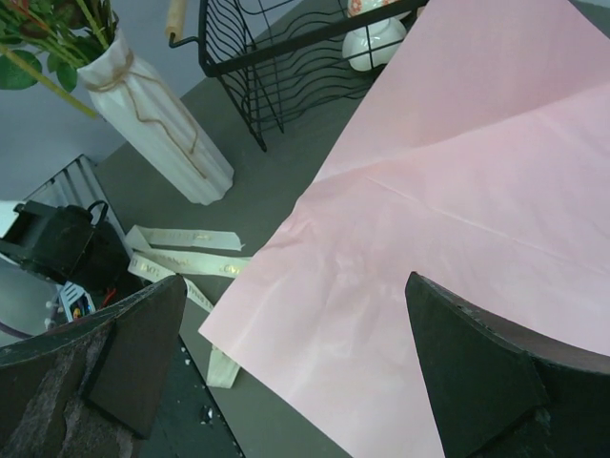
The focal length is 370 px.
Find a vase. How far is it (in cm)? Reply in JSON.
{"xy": [130, 94], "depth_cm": 38.9}
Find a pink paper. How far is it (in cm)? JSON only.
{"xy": [464, 176], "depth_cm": 44.0}
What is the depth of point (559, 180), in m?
0.403
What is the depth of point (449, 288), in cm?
38.6
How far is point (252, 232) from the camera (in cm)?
50.1
